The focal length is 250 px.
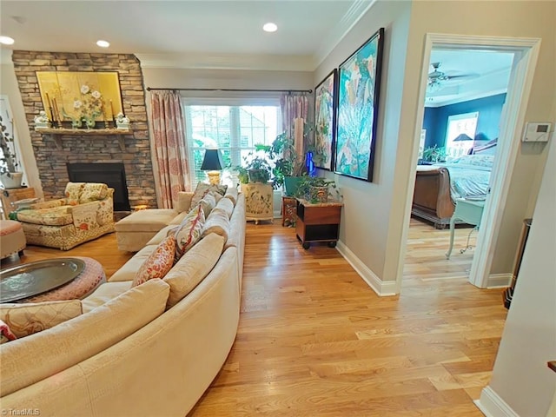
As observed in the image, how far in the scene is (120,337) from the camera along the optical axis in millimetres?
918

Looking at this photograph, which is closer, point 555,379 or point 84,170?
point 555,379

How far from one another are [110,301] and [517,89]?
3128 mm

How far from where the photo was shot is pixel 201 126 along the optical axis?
4527mm

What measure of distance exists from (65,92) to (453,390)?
6.00 metres

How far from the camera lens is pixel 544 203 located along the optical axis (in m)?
1.08

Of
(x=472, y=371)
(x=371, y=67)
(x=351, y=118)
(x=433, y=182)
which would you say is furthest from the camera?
(x=433, y=182)

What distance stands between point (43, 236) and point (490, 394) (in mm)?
4699

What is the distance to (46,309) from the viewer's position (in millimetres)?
956

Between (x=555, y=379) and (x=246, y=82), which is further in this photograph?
(x=246, y=82)

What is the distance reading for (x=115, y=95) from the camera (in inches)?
164

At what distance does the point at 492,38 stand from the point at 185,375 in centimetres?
300

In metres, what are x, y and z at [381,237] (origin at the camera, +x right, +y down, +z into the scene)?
(0.96, 0.27, 2.30)

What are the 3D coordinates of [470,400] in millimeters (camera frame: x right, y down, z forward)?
(1046, 1041, 1353)

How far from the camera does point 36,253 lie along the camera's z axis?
3.24 metres

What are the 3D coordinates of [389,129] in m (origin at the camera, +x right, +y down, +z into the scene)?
(0.95, -0.68, 2.12)

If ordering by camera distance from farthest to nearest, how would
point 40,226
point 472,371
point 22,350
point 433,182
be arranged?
point 433,182
point 40,226
point 472,371
point 22,350

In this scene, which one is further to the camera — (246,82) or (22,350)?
(246,82)

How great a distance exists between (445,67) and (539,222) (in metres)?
4.86

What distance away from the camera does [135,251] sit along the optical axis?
10.6 feet

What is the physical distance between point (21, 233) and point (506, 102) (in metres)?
5.32

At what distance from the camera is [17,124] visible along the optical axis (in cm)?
422

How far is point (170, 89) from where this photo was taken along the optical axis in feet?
13.7
